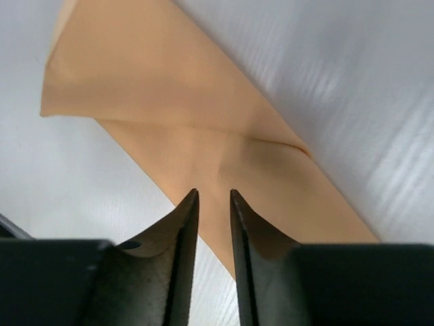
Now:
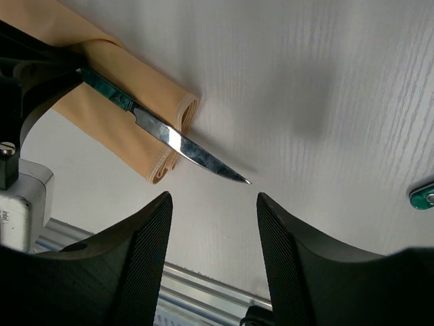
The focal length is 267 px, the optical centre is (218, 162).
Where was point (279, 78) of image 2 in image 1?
out of view
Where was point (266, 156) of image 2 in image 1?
out of view
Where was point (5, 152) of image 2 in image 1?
moved
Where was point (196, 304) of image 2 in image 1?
out of view
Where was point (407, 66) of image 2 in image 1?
out of view
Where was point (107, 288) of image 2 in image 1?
on the gripper
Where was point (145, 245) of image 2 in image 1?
on the gripper
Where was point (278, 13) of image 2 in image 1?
out of view
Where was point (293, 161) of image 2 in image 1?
out of view
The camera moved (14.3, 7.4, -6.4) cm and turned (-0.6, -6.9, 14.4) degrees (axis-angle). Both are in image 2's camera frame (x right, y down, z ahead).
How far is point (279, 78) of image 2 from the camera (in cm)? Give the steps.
Same point in image 1: out of view, so can't triangulate
Estimated depth: about 17.6 cm
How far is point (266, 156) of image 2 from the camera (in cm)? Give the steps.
Same point in image 1: out of view, so can't triangulate
Estimated depth: about 20.4 cm
